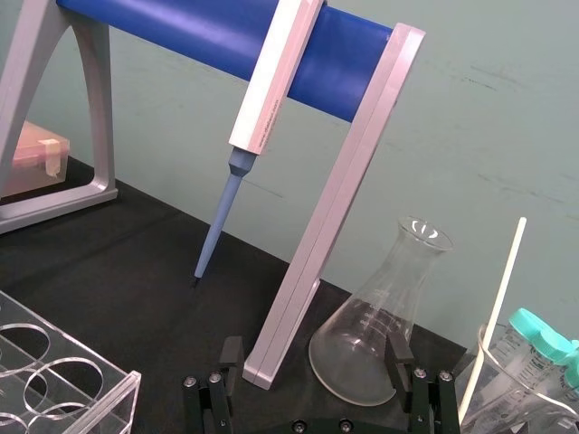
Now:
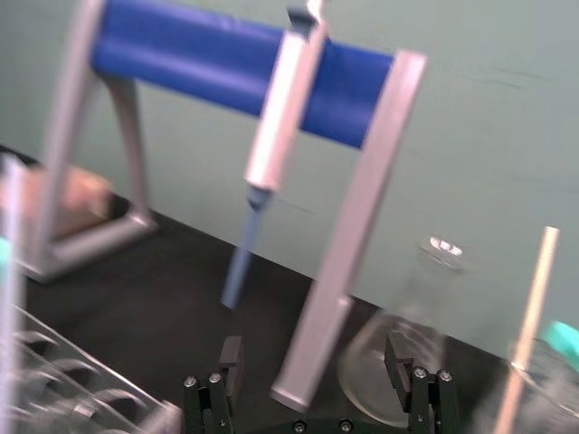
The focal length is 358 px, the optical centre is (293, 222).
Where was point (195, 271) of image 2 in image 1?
[160, 243]
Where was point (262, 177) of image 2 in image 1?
[248, 143]
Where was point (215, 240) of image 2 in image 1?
[183, 214]
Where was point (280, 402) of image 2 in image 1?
[246, 380]
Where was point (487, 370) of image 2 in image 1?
[446, 355]
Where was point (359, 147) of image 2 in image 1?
[350, 119]
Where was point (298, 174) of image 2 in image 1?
[272, 154]
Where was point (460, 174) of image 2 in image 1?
[432, 167]
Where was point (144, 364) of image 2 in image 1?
[101, 336]
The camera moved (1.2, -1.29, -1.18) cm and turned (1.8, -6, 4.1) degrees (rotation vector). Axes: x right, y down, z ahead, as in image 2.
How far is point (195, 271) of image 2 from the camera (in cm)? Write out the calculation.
In image 1: (160, 243)
Lens distortion: small
With the camera's turn undone = (160, 243) rotated by (-1.8, 6, -4.1) degrees = (203, 261)
Shift in y = 261 - 271 = -10 px
Pixels from centre = 261 - 222 = 39 px
Depth = (focal length * move down - pixels from centre * move ahead) / shift = (358 * (-1.29) - 39 * (-1.18)) / (-10) = (-461.82 - (-46.02)) / (-10) = -415.8 / (-10) = 41.6 cm
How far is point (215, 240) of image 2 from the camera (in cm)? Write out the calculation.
In image 1: (183, 214)
Lens distortion: small
With the camera's turn undone = (183, 214) rotated by (-1.8, 6, -4.1) degrees = (223, 232)
Shift in x = 223 - 215 = 8 px, too small to triangulate
Estimated depth: about 49.5 cm
